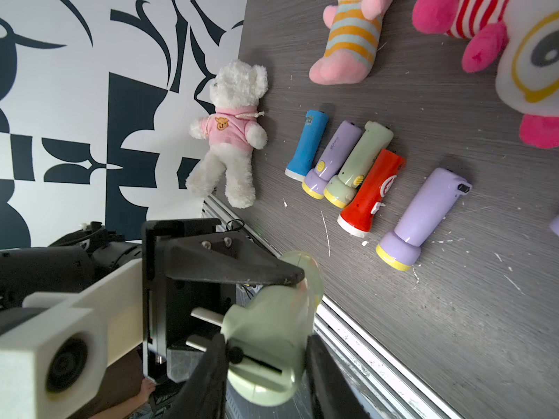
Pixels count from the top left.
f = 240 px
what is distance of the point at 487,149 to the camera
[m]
0.264 m

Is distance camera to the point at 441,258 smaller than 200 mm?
no

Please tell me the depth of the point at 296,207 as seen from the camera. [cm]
48.6 cm

